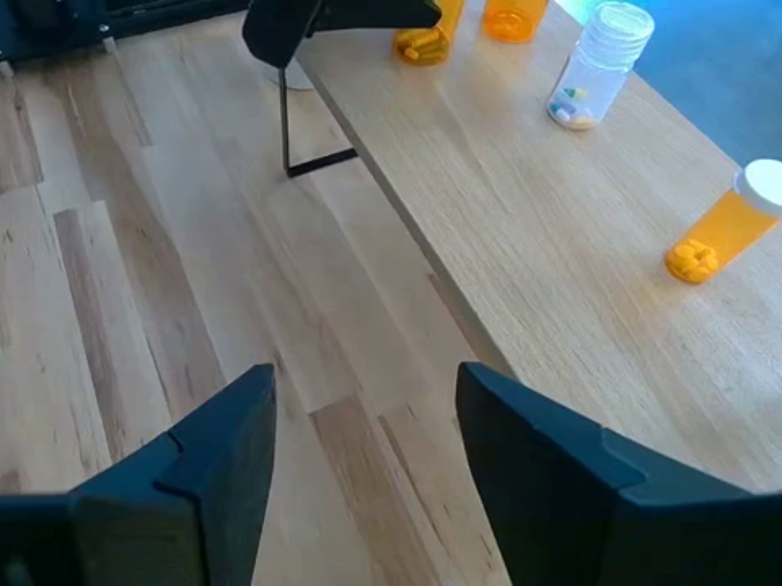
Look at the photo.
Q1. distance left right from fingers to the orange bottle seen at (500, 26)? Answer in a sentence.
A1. The left/right gap between the gripper fingers and the orange bottle seen at (500, 26) measures 10.8 centimetres to the right.

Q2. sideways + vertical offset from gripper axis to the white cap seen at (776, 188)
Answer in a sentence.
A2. To center the white cap seen at (776, 188) on the tool axis, the gripper moves 17.3 centimetres to the right and 2.2 centimetres up.

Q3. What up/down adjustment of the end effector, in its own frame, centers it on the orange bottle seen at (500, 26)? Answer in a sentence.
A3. Seen from the wrist camera, the orange bottle seen at (500, 26) sits off the gripper axis vertically, at 10.0 centimetres up.

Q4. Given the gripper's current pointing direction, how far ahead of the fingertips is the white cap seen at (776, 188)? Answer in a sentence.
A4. In the pointing direction, the distance still to close between the jaws and the white cap seen at (776, 188) is 11.8 centimetres.

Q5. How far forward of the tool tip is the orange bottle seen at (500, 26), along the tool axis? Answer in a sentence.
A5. Moving straight along its axis, the tool tip reaches the level of the orange bottle seen at (500, 26) after 29.6 centimetres.

